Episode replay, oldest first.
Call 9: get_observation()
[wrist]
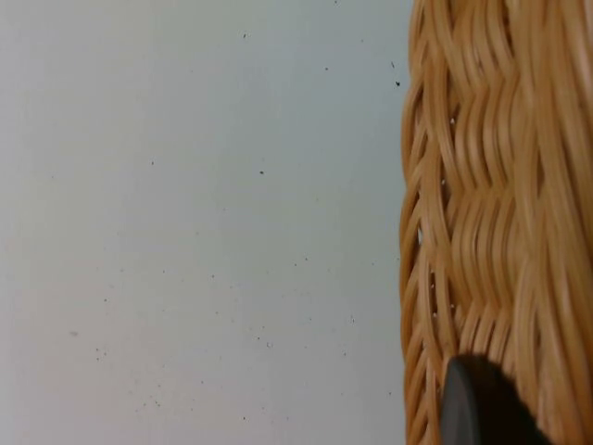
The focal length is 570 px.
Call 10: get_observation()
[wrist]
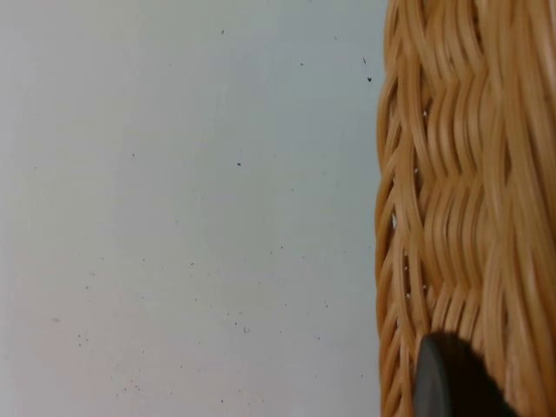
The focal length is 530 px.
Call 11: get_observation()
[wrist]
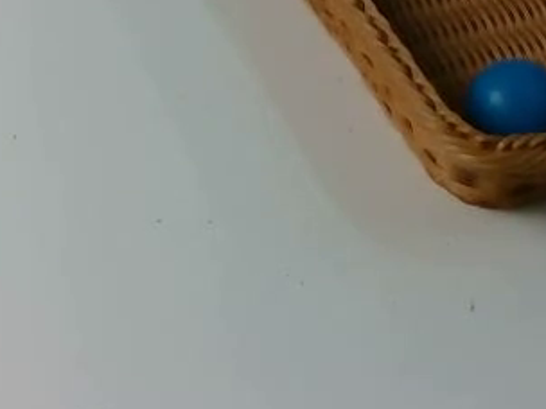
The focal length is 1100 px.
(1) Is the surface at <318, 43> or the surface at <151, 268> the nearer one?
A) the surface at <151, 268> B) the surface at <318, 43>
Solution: A
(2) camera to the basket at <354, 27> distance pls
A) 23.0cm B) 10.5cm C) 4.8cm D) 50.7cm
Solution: D
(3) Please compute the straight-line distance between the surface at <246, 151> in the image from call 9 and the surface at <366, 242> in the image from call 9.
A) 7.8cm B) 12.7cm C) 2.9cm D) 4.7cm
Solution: A
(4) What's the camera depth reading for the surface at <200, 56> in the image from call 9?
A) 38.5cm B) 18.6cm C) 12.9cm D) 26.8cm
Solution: D
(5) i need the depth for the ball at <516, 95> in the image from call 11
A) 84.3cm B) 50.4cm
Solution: B
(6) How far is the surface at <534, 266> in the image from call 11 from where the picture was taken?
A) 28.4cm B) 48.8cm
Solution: B
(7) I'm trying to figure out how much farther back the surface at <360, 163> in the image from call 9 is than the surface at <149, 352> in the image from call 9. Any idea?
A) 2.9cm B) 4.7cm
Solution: B
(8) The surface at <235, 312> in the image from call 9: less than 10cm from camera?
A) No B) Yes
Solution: A
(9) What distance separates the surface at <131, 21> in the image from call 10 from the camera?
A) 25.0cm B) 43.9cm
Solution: A
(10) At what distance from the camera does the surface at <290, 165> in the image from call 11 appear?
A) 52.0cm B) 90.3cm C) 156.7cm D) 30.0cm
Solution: A
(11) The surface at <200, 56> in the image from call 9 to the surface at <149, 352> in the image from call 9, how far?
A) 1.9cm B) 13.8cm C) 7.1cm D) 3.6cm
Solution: B
